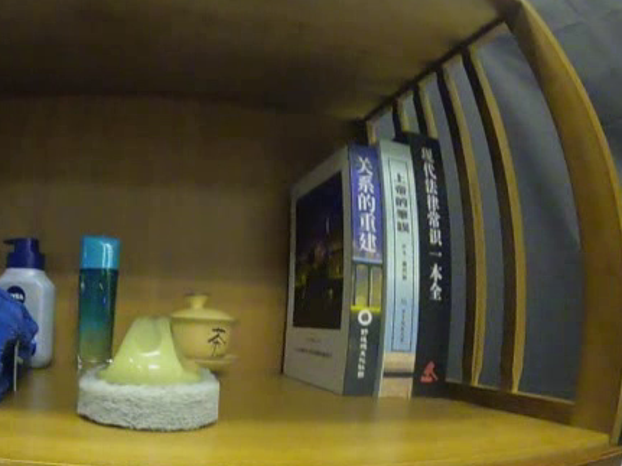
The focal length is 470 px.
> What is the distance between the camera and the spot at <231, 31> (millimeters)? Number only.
455
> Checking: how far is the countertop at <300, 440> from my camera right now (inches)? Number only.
8.5
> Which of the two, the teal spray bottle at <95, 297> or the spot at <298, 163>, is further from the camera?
spot at <298, 163>
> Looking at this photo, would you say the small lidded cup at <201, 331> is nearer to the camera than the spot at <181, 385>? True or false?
False.
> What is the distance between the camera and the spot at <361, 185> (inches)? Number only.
17.4
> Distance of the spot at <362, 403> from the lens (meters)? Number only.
0.356
